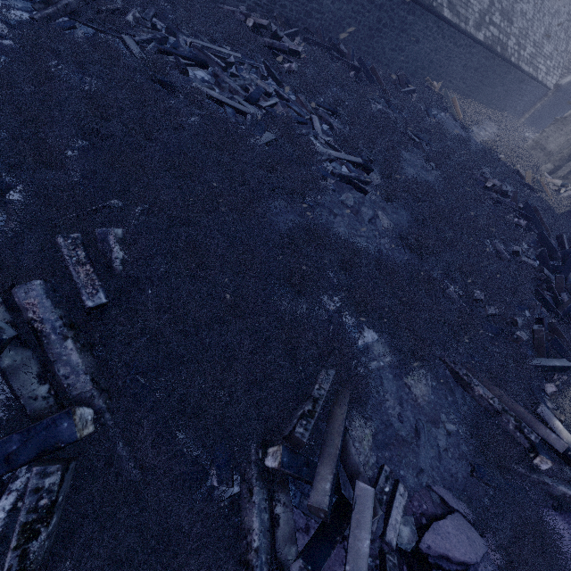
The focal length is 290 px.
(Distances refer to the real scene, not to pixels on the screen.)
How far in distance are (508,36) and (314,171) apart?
67.2 ft

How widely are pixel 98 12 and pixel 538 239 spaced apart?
44.6ft

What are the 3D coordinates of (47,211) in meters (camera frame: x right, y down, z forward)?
(-2.67, -0.83, 3.20)

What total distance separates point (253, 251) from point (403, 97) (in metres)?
11.9

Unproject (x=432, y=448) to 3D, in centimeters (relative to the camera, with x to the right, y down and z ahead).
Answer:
(196, 217, 381)

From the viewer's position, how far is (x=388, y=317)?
473 cm

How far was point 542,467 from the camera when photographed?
3.90 m

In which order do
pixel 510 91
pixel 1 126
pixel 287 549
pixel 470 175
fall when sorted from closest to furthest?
pixel 287 549 < pixel 1 126 < pixel 470 175 < pixel 510 91

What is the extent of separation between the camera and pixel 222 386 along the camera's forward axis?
9.27 ft

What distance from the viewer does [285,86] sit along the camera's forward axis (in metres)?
8.25

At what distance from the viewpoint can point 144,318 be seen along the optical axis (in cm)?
303

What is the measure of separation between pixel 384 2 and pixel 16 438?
17115mm

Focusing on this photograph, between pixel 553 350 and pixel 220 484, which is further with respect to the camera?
pixel 553 350

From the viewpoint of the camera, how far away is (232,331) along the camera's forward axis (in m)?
3.12

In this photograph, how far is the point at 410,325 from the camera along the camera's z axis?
464 centimetres

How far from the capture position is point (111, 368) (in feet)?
8.79

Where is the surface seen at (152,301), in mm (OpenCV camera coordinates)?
(-1455, 170, 3115)

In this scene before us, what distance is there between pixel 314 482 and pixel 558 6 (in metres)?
32.4

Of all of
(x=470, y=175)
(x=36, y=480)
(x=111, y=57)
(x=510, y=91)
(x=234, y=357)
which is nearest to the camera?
(x=36, y=480)

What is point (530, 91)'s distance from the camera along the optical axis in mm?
21000

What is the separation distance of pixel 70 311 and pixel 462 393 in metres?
5.44

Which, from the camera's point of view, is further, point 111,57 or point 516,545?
point 111,57
